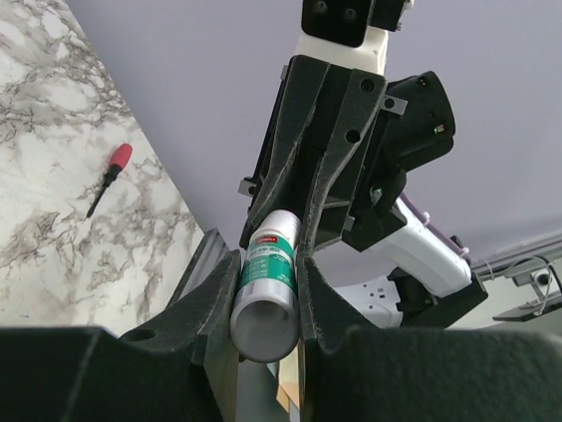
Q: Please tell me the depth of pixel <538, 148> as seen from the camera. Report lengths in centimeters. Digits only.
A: 71.1
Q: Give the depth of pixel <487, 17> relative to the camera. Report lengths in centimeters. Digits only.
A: 62.3
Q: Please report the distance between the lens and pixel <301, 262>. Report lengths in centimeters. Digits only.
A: 13.0
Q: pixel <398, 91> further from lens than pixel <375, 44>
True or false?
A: true
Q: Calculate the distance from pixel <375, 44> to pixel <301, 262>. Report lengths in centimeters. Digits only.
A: 17.5
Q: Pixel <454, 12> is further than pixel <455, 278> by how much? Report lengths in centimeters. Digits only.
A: 15.1
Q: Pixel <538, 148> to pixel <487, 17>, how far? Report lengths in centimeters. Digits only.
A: 26.0
